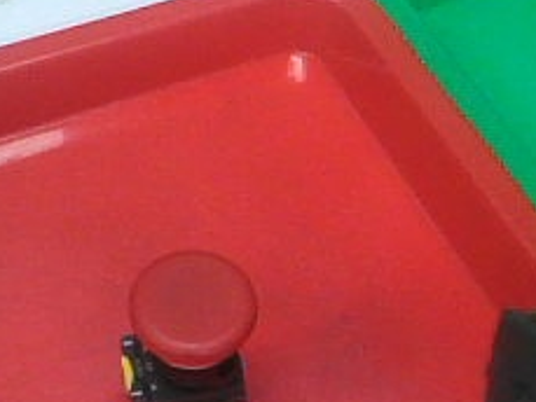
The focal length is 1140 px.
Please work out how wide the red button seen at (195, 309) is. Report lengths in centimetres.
It's about 3.6 centimeters across.

